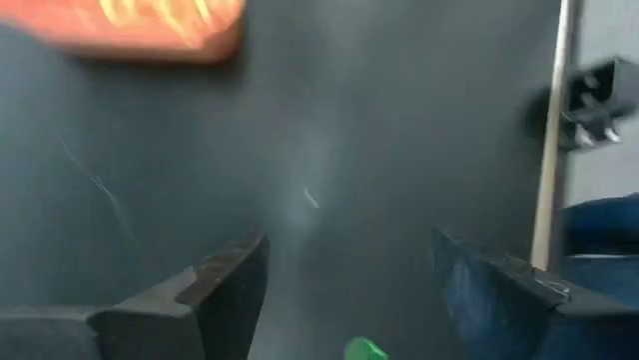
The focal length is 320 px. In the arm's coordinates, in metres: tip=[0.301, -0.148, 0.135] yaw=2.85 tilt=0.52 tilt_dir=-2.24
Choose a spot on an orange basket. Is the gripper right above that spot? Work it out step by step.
Orange basket: pixel (187, 30)
Spot straight below the gripper: (299, 233)
Offset right in the picture ≈ -0.080 m
Offset up in the picture ≈ 0.134 m
Picture right, in the arm's axes = (cos(yaw), sin(yaw)) = (cos(2.85), sin(2.85)) = (-0.958, 0.287)
Picture up, in the arm's axes = (-sin(yaw), cos(yaw)) = (-0.287, -0.958)
Move = offset right × picture right + offset up × picture up = -0.080 × (-0.958, 0.287) + 0.134 × (-0.287, -0.958) = (0.038, -0.151) m
Target = tip + move = (0.301, -0.148) + (0.038, -0.151) = (0.339, -0.299) m
Distance to move = √(0.038² + (-0.151)²) = 0.156 m
Lined up (within 0.02 m)? 0.156 ≥ 0.02, so no
